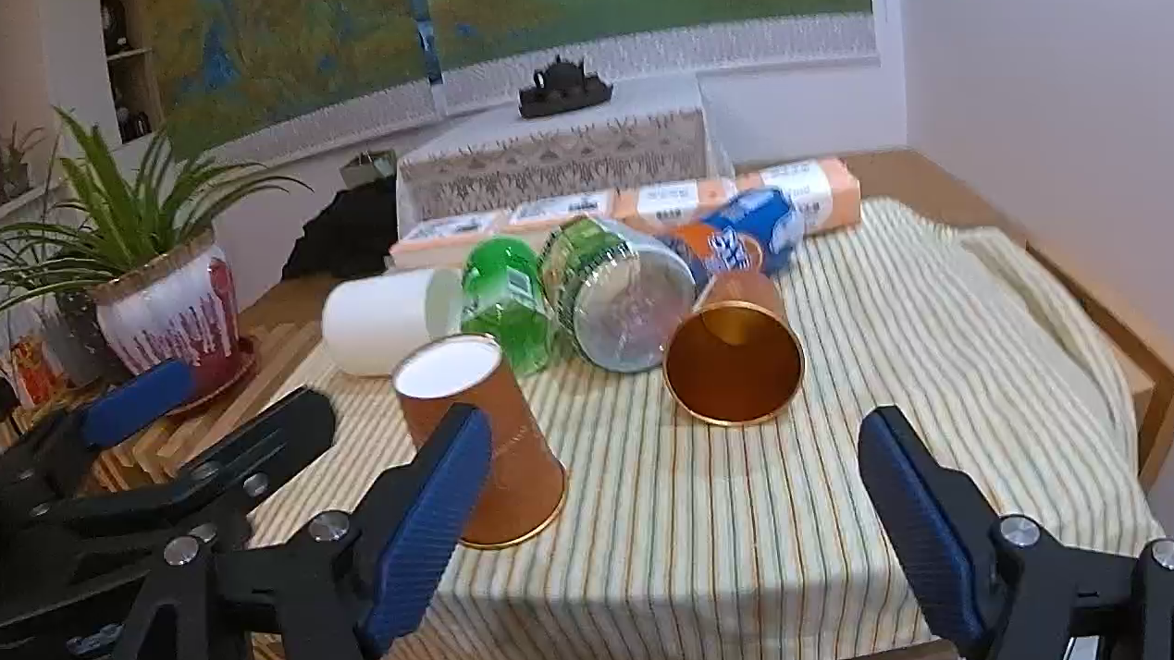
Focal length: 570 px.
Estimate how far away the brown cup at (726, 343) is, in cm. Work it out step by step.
Real size ≈ 7.2 cm
Edge pixels: (688, 315), (794, 393)
Size in the image = √((794 - 688)² + (393 - 315)²) = 132 px
Distance from the camera = focal length × real size / size in the image = 570 × 7.2 / 132 = 31.1 cm
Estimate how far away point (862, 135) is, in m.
1.906
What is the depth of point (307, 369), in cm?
41.6
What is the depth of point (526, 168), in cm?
122.3
